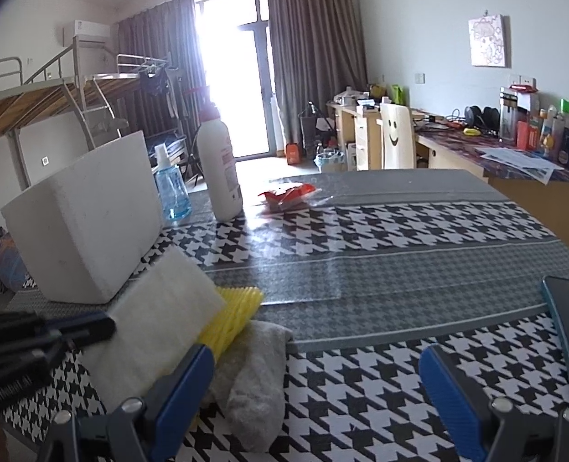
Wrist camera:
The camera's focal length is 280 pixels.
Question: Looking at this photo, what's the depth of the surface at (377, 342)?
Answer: 18.2 centimeters

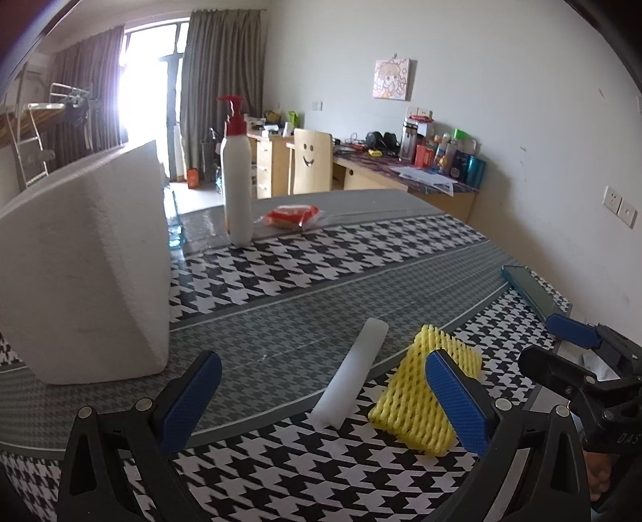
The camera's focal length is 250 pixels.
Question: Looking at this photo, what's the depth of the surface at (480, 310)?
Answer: 26.0 centimeters

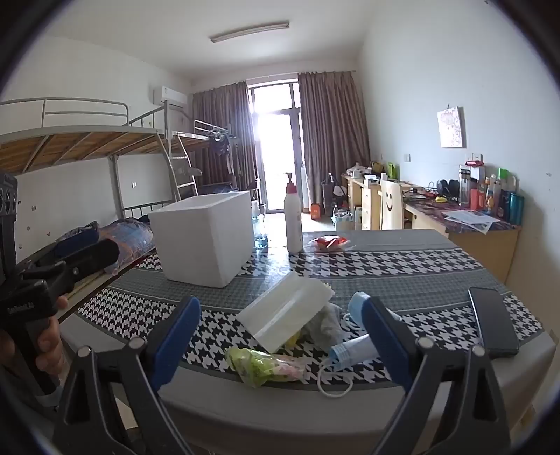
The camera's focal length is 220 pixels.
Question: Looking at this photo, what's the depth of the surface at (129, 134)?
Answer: 139.6 centimeters

